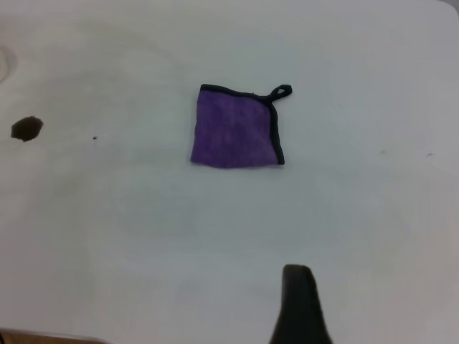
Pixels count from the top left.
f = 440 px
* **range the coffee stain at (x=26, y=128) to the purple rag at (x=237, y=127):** 27cm
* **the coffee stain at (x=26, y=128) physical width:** 4cm
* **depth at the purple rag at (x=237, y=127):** 56cm
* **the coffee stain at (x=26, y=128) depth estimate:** 57cm
